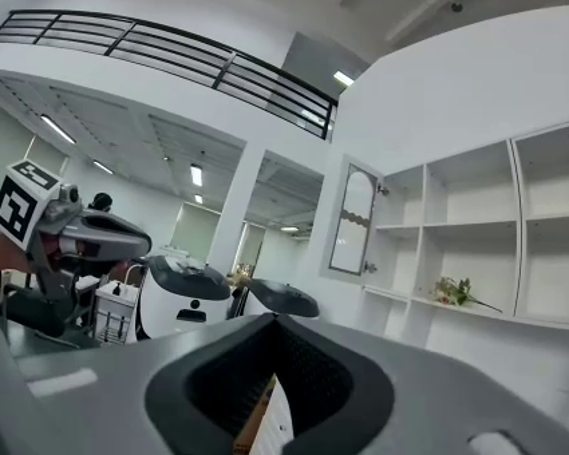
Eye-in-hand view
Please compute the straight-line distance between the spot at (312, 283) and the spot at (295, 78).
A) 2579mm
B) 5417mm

A

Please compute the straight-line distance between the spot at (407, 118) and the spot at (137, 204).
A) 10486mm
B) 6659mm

B

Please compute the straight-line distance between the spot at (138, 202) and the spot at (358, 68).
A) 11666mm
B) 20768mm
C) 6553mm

C

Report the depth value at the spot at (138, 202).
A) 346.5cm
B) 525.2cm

B

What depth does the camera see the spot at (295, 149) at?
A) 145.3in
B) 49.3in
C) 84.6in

C

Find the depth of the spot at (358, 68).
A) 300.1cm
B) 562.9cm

A

